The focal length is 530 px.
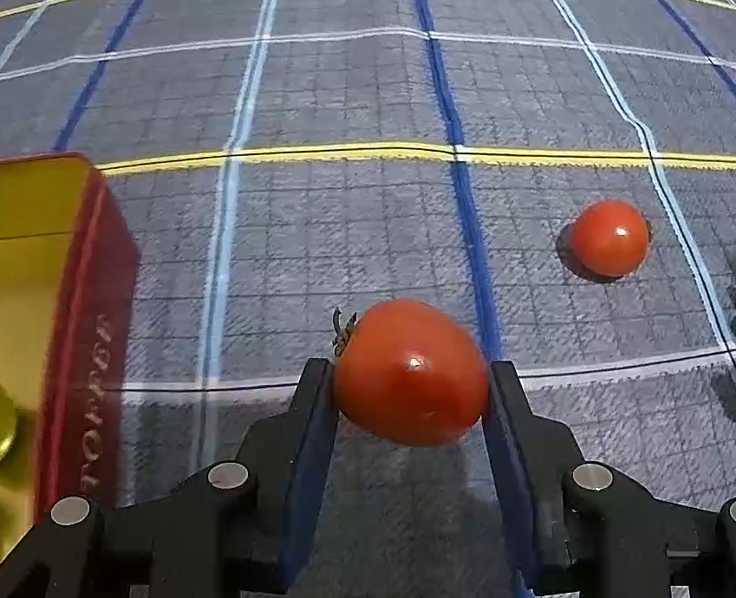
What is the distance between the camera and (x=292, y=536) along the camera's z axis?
7.3 centimetres

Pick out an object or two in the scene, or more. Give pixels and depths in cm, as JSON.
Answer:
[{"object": "red-and-gold toffee tin", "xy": [93, 334], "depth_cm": 15.8}]

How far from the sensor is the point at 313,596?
0.143m

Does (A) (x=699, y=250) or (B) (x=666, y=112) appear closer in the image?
(A) (x=699, y=250)

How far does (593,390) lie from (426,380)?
0.102 m

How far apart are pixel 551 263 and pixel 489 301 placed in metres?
0.033

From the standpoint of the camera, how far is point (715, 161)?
238mm

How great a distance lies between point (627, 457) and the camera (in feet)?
0.539

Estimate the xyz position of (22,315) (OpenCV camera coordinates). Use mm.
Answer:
(-146, 11, 191)

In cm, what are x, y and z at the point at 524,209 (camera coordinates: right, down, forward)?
(6.8, -3.8, 22.0)

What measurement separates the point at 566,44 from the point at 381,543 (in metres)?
0.297

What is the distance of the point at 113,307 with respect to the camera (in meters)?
0.176

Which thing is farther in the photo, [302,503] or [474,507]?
[474,507]

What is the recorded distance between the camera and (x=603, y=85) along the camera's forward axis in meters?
0.268

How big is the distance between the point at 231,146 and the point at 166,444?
13.9 cm

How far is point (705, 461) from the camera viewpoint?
161 mm

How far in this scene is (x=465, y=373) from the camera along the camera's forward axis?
0.347 feet

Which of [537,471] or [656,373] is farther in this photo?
[656,373]
